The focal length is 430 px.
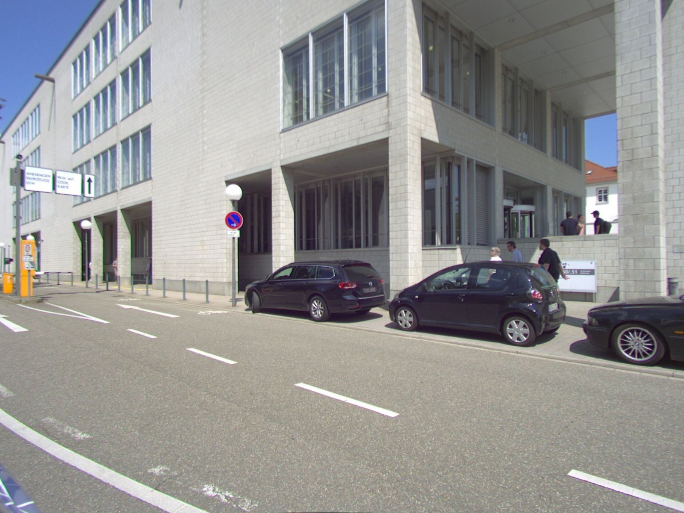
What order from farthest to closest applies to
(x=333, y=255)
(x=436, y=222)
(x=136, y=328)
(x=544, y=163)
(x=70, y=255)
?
(x=70, y=255), (x=544, y=163), (x=333, y=255), (x=436, y=222), (x=136, y=328)

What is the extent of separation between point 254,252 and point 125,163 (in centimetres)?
1202

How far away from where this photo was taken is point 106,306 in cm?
1502

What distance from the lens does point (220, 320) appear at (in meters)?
11.3

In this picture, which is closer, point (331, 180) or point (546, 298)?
point (546, 298)

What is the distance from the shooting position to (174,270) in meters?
21.1

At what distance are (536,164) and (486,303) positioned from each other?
1281cm

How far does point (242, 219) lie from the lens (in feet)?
46.6

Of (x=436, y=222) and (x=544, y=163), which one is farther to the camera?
(x=544, y=163)

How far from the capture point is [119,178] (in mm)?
26567

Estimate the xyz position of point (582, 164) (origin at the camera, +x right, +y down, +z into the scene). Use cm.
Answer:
(1303, -483, 2354)

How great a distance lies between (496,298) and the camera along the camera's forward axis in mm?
7726

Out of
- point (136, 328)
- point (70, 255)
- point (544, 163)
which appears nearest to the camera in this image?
point (136, 328)

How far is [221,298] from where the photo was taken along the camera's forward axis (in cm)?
1775

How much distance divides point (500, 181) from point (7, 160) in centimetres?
6514

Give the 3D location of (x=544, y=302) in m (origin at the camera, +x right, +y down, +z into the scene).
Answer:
(3.49, 0.77, 7.47)

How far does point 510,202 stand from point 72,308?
53.8ft

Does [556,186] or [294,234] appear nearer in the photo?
[294,234]

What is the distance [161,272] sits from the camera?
22139 millimetres

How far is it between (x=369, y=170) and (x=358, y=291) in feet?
22.5

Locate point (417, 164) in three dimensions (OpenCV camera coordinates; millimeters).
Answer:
(2077, -2453, 11815)

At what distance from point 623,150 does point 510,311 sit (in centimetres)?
376

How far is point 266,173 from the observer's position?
16203 millimetres
